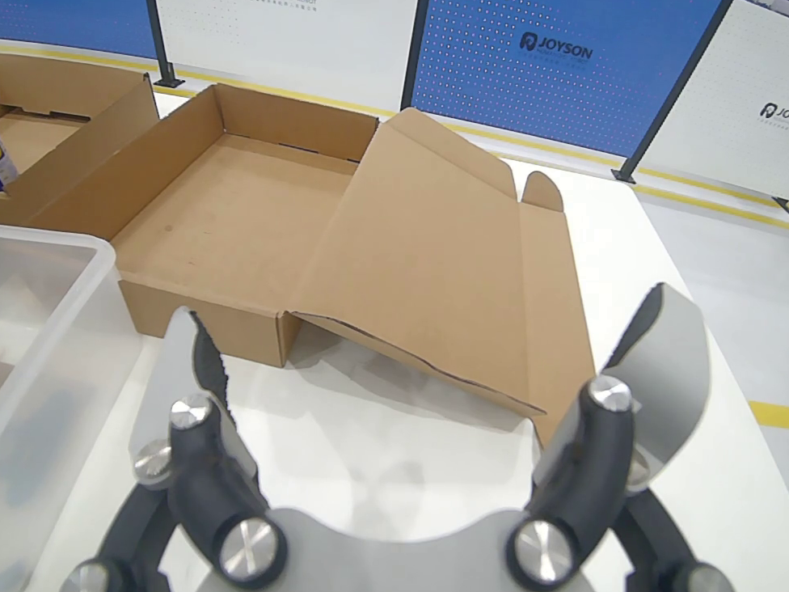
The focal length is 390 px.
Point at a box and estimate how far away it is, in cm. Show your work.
Location: (245, 213)
Edges: (94, 170), (581, 304)
Size in pixels = sqrt((581 - 94)^2 + (304 - 170)^2) = 505 px
Physical size: about 48.4 cm
Distance from the camera = focal length * physical size / size in pixels = 390 * 48.4 / 505 = 37.4 cm
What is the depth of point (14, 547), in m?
0.179
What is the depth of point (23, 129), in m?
0.449
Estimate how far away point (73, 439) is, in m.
0.222
